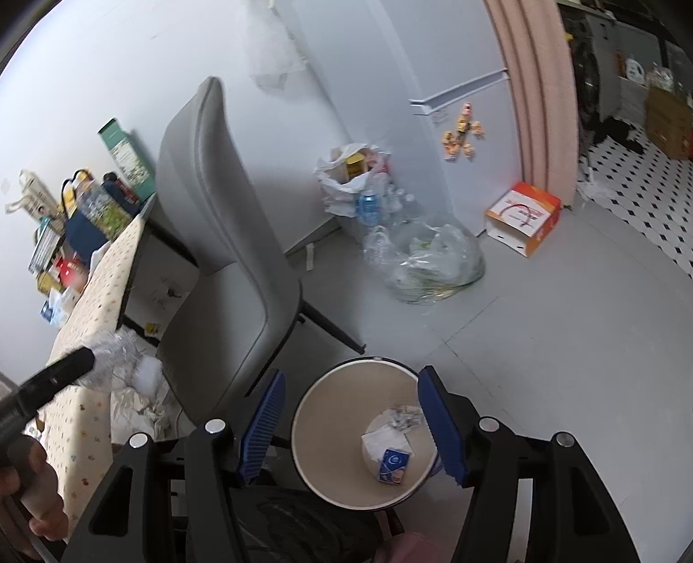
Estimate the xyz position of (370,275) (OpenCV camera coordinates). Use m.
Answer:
(0.095, -0.025, 1.110)

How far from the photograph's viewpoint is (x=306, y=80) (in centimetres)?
89.8

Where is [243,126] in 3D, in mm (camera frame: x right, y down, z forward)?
(-399, -607, 905)

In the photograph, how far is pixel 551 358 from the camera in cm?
62.2

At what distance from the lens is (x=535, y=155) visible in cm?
79.9

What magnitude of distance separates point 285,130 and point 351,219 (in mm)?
463

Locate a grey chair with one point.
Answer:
(223, 243)

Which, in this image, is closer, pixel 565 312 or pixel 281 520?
pixel 281 520

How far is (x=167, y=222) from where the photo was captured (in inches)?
35.41

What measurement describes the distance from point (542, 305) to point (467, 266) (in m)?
0.299

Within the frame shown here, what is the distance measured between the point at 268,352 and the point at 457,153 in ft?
2.432

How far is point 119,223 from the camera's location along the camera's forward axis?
1.744 feet

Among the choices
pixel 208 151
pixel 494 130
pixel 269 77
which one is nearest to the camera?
pixel 208 151

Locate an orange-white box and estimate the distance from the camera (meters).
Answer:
(525, 216), 0.825 meters

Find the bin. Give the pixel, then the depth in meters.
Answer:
(319,438), 0.445 meters

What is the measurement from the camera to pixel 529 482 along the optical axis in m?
0.449

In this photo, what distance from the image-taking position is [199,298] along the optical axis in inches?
29.14

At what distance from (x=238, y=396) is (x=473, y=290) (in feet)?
2.539

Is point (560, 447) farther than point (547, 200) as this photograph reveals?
No

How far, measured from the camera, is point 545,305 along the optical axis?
2.360 ft
